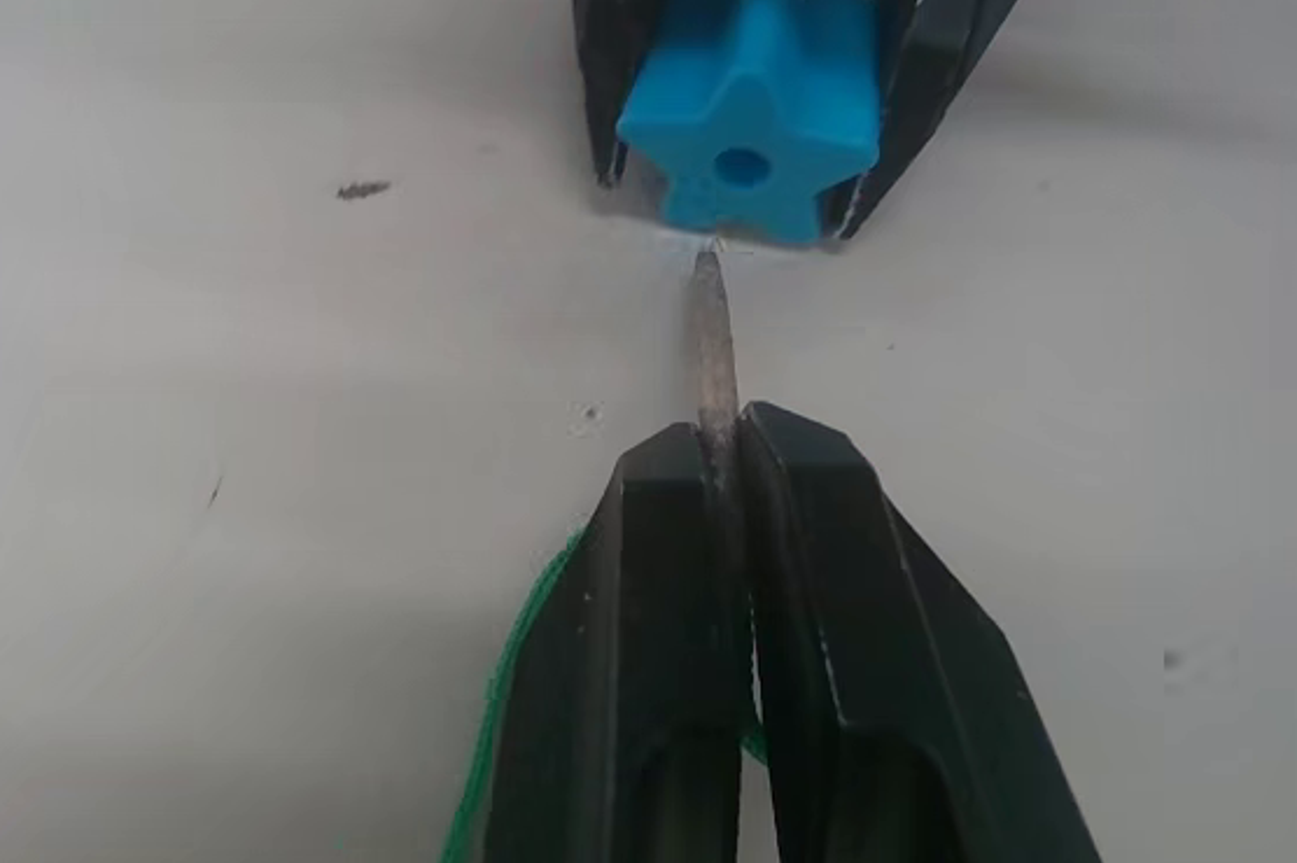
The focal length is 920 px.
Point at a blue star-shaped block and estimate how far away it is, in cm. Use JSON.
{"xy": [752, 108], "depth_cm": 10.6}
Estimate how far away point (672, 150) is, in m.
0.112
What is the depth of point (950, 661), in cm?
6.2
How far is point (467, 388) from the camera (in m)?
0.115
